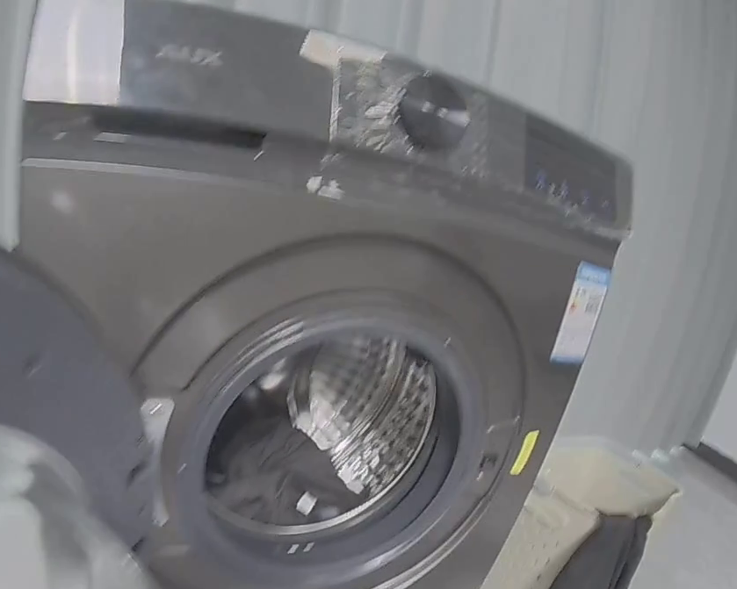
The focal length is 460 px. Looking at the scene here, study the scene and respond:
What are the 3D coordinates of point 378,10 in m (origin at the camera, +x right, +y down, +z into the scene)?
(0.044, -0.588, 0.904)

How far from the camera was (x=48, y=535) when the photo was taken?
7.11 inches

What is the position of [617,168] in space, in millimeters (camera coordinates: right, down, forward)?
(280, -144, 500)

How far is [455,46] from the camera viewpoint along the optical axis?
1.016m

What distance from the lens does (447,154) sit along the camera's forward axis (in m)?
0.382

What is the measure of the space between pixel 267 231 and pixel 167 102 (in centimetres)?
11.6

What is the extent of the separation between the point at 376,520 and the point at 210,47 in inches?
21.21

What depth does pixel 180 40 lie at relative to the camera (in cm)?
27.8

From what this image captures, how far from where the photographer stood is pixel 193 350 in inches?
13.52

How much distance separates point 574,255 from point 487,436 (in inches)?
8.69

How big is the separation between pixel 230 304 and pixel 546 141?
1.095 ft

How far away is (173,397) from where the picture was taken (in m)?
0.344

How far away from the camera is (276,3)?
80.9cm

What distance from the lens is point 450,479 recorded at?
508mm

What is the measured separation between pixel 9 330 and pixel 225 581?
1.308ft

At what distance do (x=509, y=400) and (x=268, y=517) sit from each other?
32.3 cm

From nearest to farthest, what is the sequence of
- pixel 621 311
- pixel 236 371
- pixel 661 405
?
pixel 236 371, pixel 621 311, pixel 661 405

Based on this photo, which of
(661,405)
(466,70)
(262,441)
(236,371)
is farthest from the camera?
(661,405)

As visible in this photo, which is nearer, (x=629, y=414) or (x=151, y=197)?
(x=151, y=197)

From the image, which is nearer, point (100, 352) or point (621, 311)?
point (100, 352)

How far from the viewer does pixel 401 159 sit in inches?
14.37

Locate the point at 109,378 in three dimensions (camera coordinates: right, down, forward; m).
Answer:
(-0.149, 0.046, 0.232)

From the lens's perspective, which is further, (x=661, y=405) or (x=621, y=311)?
(x=661, y=405)
